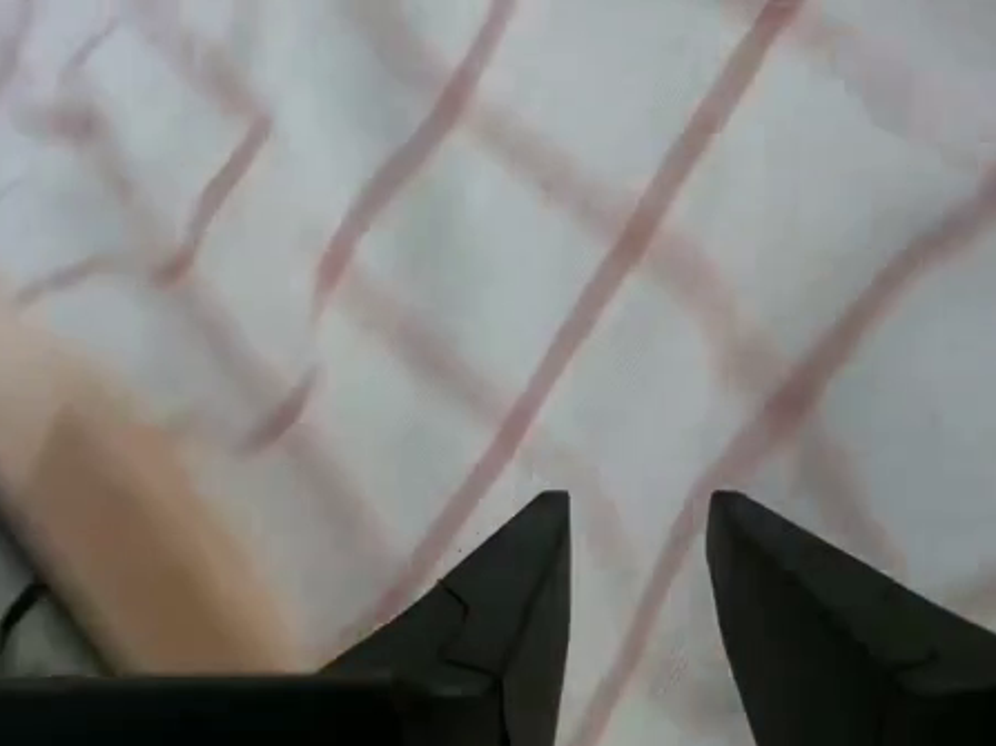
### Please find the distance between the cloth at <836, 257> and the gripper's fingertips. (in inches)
2.9

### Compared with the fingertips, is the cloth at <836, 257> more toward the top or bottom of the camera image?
top

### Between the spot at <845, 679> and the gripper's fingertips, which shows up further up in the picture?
the gripper's fingertips

